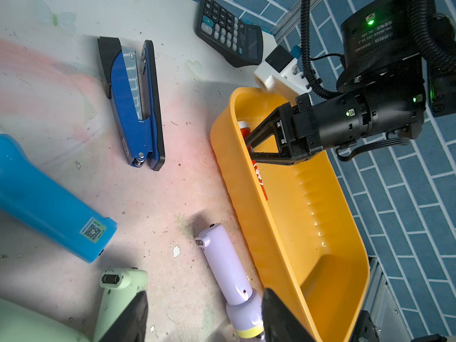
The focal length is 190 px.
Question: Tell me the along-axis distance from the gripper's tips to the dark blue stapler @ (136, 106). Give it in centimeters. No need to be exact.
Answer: 16 centimeters.

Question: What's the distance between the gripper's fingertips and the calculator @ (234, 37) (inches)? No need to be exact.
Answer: 17 inches.

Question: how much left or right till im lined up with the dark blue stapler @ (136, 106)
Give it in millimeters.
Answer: Left: 77 millimeters.

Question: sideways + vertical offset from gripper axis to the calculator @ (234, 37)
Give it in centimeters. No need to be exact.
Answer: Right: 6 centimeters, then up: 16 centimeters.

